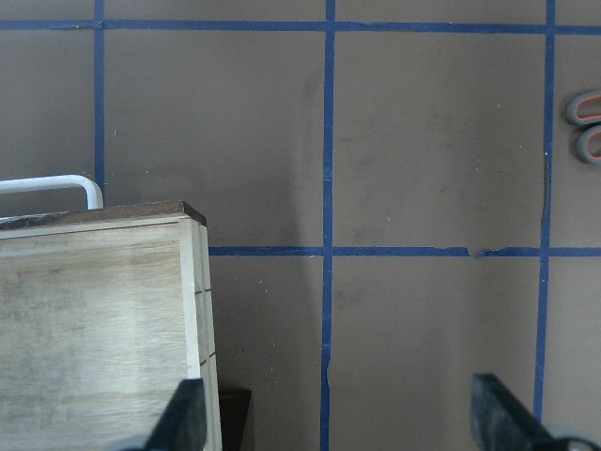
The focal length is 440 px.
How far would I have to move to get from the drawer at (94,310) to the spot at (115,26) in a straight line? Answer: 298 mm
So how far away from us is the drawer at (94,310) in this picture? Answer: 363 mm
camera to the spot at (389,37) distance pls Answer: 466 mm
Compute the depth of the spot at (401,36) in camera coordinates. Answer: 466 mm
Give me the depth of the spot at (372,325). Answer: 479 mm
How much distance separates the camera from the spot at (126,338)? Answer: 362 mm
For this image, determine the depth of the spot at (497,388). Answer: 130 mm
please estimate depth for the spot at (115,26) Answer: 460 mm
